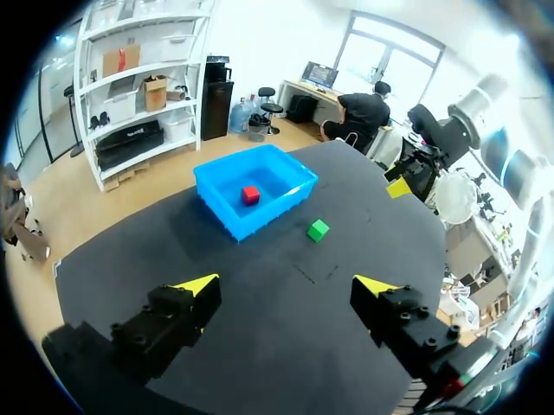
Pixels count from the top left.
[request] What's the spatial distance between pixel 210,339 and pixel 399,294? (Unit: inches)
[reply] 10.2 in
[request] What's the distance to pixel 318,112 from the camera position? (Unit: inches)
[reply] 112.6 in
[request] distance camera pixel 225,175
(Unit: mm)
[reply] 401 mm
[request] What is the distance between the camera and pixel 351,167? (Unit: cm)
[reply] 66.1 cm
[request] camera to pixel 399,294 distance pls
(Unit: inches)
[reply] 2.7 in
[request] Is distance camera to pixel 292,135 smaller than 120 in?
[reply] yes
